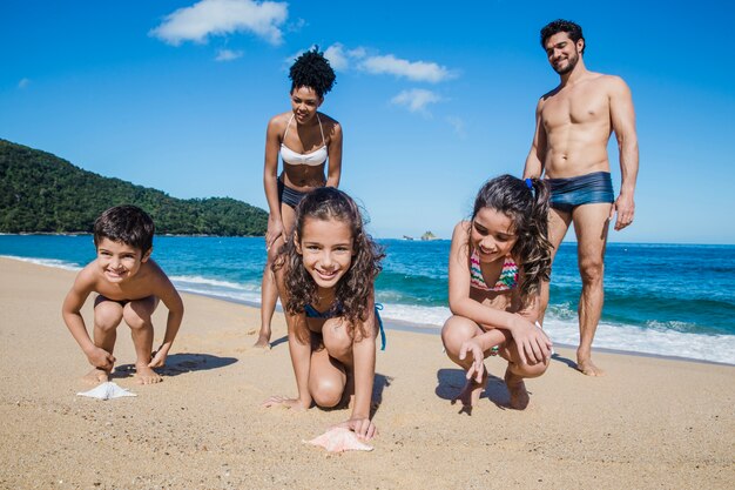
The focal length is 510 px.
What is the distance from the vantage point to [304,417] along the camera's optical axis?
251 cm

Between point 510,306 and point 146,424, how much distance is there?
6.52ft

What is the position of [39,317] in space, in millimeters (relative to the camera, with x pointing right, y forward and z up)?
(-3149, 4926, -699)

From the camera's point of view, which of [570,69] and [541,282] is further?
[570,69]

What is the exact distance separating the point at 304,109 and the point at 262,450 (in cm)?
278

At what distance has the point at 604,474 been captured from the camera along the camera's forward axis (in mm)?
1934

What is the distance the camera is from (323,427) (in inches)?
94.2

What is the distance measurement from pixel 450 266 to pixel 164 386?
5.81ft

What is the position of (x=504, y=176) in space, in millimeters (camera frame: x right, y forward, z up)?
(721, 2707, 359)

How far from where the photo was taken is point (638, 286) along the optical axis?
14.8 metres

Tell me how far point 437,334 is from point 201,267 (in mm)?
15193

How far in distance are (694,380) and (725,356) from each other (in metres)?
2.23

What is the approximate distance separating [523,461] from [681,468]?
624 mm

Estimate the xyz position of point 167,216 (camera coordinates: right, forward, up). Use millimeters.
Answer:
(-28911, 74125, 4070)

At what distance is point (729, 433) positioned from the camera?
2.49m

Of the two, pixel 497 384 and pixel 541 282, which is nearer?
pixel 541 282

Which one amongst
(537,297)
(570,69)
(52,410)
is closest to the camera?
(52,410)

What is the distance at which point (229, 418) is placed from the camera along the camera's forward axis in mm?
2398

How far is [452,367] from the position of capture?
3881 millimetres

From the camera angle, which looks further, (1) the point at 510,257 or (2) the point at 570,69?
(2) the point at 570,69

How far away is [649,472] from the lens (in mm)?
1967

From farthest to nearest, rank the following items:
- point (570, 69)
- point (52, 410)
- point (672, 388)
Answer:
point (570, 69) > point (672, 388) > point (52, 410)

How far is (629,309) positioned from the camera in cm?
970
